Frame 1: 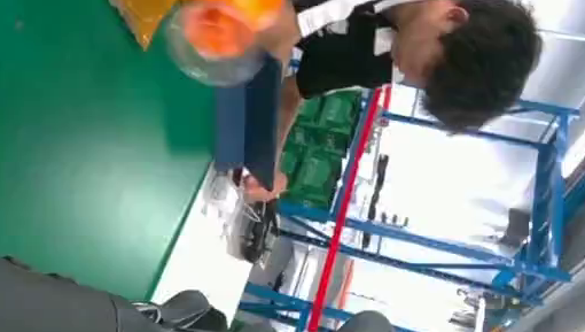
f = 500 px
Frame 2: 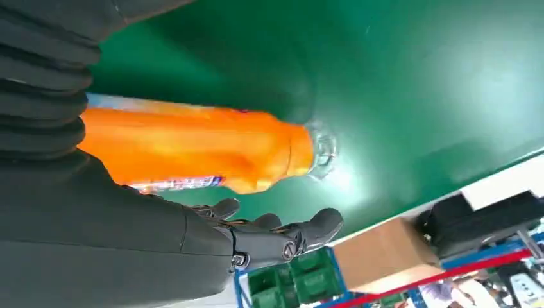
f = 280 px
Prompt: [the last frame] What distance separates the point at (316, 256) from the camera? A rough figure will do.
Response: In camera coordinates, the point at (316, 256) has a depth of 174 centimetres.

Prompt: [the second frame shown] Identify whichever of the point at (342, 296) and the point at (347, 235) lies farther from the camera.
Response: For the point at (342, 296) versus the point at (347, 235), the deeper object is the point at (342, 296).

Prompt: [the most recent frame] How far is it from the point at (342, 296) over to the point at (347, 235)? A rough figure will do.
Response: The segment joining the point at (342, 296) and the point at (347, 235) has a length of 122 centimetres.

